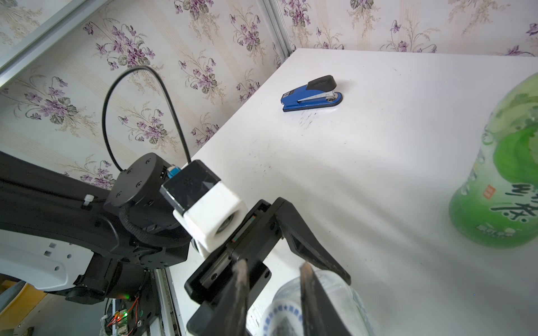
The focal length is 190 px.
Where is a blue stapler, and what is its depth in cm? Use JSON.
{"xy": [316, 95], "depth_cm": 45.0}
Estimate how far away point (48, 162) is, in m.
0.49
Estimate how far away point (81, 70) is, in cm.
46.7
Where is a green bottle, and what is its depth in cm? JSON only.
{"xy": [494, 204], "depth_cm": 17.0}
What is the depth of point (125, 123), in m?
0.56
